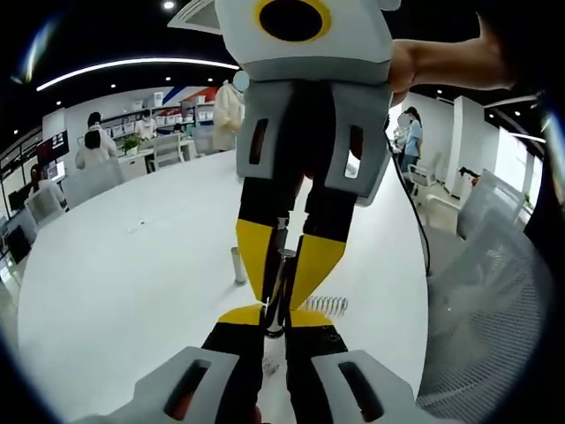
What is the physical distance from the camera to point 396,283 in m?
0.229

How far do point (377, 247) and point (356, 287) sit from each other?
0.115 m

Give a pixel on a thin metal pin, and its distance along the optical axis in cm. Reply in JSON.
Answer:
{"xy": [281, 283], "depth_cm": 9.7}

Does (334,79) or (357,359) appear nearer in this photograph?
(357,359)

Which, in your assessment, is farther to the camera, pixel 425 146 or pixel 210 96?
pixel 210 96

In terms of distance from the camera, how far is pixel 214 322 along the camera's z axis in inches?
7.23

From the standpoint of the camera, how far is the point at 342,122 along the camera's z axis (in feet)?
0.246

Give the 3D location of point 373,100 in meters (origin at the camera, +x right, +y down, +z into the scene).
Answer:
(0.046, -0.057, 0.067)

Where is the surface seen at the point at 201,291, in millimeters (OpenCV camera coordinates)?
(-103, 96, 225)

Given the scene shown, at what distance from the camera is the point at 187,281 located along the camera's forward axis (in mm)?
238

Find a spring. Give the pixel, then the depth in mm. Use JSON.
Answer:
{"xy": [327, 306], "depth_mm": 208}

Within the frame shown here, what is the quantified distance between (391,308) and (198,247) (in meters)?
0.320

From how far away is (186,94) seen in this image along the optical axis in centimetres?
428.9

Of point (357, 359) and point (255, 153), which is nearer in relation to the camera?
point (357, 359)

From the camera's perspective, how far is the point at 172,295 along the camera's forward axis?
0.211m

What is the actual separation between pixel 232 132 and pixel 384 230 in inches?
57.36

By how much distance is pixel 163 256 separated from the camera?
0.915 feet

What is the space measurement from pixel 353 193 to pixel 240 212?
56 millimetres

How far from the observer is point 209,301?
0.690 feet
